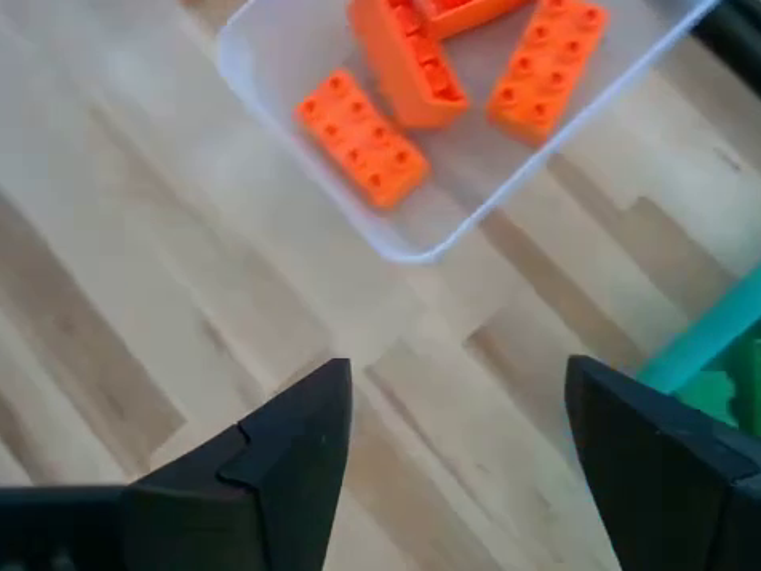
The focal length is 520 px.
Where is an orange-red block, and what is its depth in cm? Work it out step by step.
Location: (379, 159)
Edge pixels: (315, 90), (408, 192)
Apparent size = √((408 − 315)² + (192 − 90)²) = 138 px
True size ≈ 6.6 cm
Depth = focal length × true size ÷ apparent size = 520 × 6.6 ÷ 138 = 24.9 cm
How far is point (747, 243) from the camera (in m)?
0.24
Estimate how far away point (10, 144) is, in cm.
28.5
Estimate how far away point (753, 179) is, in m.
0.24
